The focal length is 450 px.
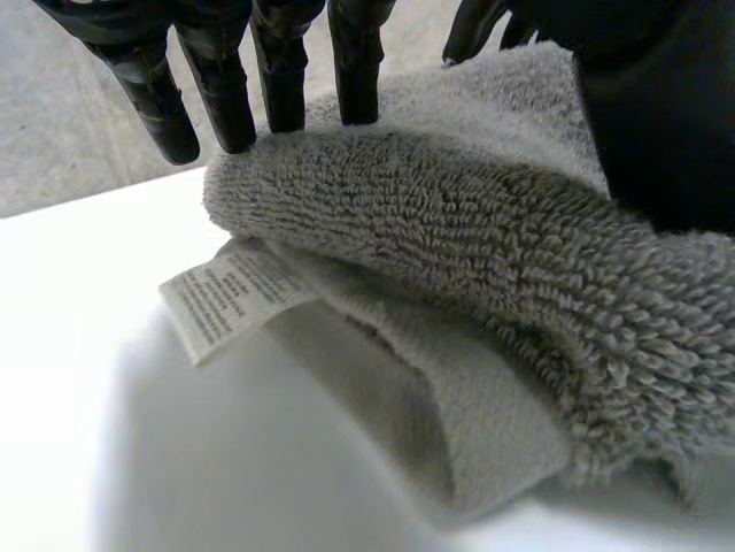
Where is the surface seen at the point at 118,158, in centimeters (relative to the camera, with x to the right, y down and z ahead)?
(-30.7, -15.0, 55.1)

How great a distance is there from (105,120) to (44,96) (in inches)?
2.38

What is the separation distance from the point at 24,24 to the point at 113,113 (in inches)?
4.29

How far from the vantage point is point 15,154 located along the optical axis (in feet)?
1.614

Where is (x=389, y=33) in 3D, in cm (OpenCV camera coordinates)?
(3.5, -40.1, 73.1)

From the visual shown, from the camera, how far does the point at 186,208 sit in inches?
18.62

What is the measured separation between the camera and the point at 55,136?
1.667 ft

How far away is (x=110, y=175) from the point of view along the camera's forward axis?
0.550 m

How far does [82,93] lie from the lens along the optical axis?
1.681 feet

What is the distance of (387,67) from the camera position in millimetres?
745

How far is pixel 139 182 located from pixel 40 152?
104 millimetres

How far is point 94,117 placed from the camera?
0.525m

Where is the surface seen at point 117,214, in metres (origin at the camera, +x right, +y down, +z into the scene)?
(-0.263, -0.068, 0.469)

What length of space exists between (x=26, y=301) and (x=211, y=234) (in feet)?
0.499

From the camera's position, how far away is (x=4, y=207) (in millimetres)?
497

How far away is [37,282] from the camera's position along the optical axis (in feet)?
1.164

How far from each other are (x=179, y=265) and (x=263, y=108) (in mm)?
351
